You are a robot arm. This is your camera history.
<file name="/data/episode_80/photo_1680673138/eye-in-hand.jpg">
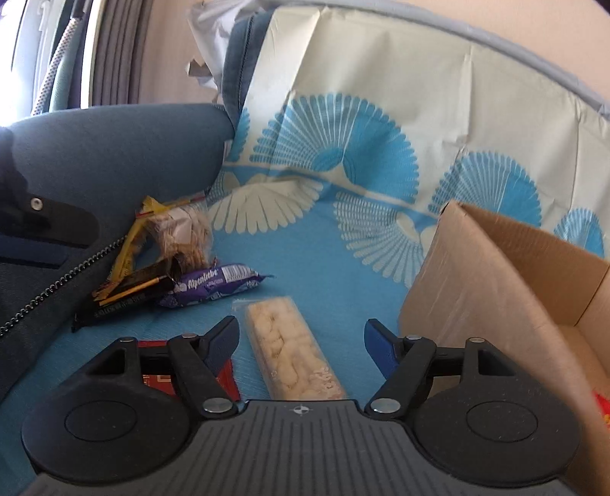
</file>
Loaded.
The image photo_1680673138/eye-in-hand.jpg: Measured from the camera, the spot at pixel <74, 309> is 19.5 cm away.
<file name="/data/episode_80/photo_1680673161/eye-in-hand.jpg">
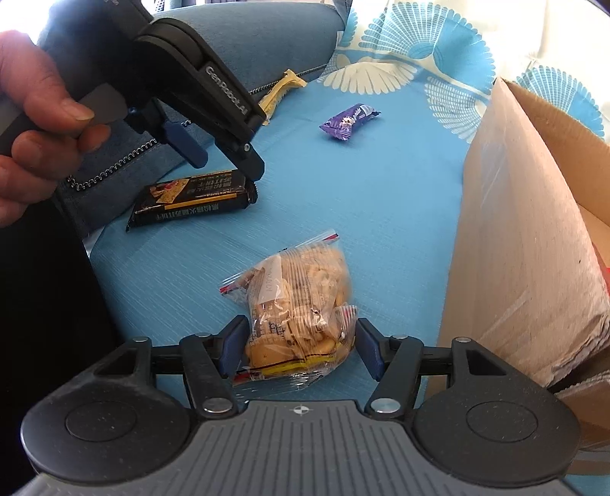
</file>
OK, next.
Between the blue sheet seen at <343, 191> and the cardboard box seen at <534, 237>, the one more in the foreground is the cardboard box.
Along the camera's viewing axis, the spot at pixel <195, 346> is 8.5 cm out.
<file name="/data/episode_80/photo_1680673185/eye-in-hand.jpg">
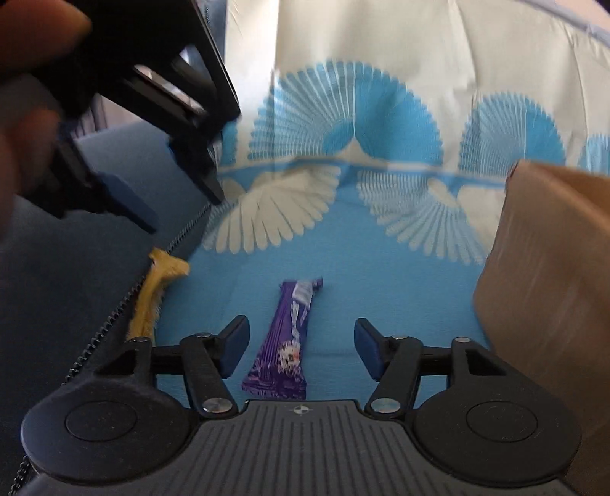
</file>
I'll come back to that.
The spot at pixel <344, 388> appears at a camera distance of 16.7 cm.
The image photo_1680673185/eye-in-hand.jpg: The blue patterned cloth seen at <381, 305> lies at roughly 22.7 cm from the camera.
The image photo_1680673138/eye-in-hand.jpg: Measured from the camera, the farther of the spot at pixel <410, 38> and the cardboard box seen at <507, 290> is the spot at pixel <410, 38>.
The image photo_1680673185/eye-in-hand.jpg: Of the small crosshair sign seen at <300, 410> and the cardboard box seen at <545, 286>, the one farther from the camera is the cardboard box.
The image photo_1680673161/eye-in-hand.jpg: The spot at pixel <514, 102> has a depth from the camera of 14.4 cm.
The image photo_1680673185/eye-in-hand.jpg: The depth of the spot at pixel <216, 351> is 8.9 cm.
